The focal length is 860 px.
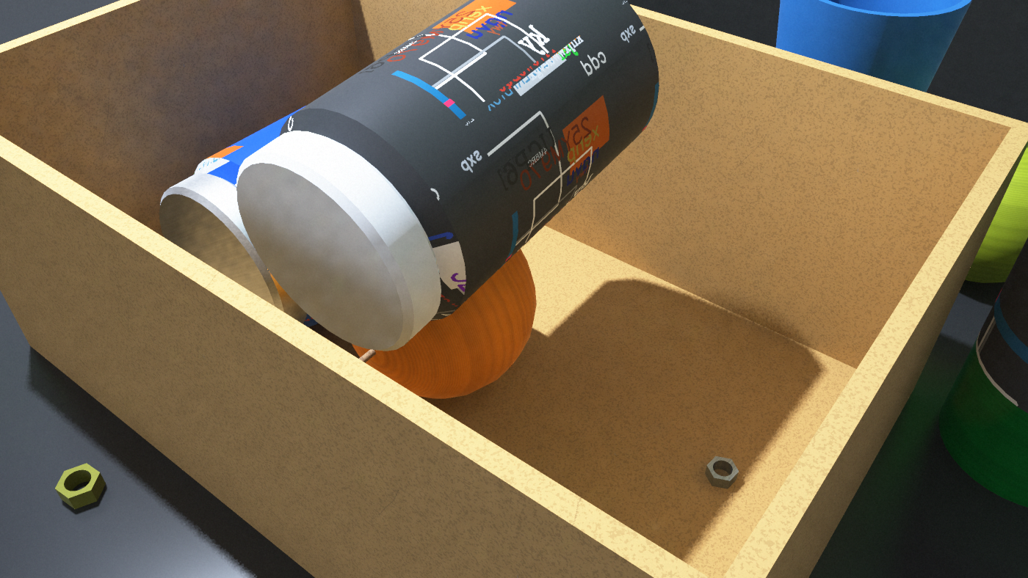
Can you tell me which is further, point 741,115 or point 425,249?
point 741,115

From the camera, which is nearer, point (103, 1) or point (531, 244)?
point (531, 244)

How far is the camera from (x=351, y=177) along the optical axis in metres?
0.21

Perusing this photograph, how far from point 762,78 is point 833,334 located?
10.8 cm

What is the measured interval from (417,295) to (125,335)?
10.6 cm

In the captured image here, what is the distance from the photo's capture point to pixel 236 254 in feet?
1.01

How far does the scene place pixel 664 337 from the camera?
35.6 cm

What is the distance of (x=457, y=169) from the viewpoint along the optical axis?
0.22m

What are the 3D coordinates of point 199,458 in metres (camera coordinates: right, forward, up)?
(-0.106, 0.288, -0.057)

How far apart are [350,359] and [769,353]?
21.5cm

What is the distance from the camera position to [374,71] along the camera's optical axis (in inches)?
9.28

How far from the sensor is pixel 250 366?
21.3 cm

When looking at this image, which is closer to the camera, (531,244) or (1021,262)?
(1021,262)

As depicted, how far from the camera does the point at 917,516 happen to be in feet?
0.97

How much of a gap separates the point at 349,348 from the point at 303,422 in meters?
0.14

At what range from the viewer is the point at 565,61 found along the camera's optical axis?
25.0 centimetres

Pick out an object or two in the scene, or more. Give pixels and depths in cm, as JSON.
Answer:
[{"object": "nut", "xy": [723, 466], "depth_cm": 30.5}]

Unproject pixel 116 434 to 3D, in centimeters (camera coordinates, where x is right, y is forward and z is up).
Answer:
(-15.0, 32.2, -5.5)
